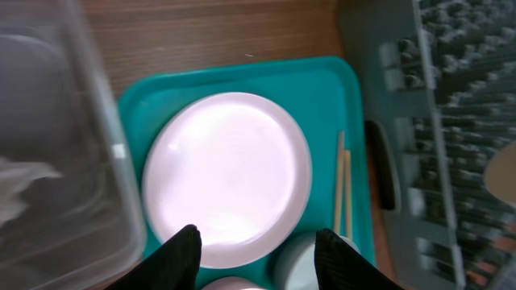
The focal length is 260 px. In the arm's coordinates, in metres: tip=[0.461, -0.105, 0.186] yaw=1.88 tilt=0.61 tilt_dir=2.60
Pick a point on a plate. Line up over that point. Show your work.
Plate: at (228, 170)
Where the gripper would land: (171, 168)
Offset right in the picture ≈ 0.063 m
Offset up in the picture ≈ -0.007 m
Picture right, in the arm's axes = (cos(yaw), sin(yaw)) = (cos(1.88), sin(1.88)) = (-0.304, 0.953)
Picture up, in the arm's axes = (-sin(yaw), cos(yaw)) = (-0.953, -0.304)
Move = offset right × picture right + offset up × picture up = 0.063 × (-0.304, 0.953) + (-0.007) × (-0.953, -0.304) = (-0.012, 0.062) m
Goal = tip + move = (0.461, -0.105) + (-0.012, 0.062) = (0.449, -0.043) m
Length of the move = √((-0.012)² + 0.062²) = 0.063 m
Lined up already (within 0.02 m)? 0.063 ≥ 0.02, so no
